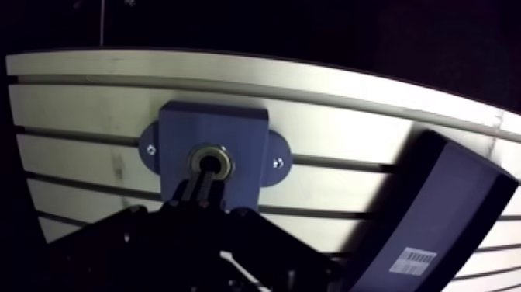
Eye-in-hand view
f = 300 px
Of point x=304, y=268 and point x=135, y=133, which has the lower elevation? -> point x=135, y=133
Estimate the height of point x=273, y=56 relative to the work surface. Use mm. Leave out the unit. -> 0
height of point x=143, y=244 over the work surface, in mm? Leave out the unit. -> 133
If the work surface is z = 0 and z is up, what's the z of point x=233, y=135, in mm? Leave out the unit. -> 25
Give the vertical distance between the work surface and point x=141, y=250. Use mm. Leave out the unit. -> 137
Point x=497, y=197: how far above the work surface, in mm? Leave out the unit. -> 18
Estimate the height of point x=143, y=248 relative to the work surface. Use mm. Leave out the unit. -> 136
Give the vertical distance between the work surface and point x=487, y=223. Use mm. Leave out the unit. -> 25
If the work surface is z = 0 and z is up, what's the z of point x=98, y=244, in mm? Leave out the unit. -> 127
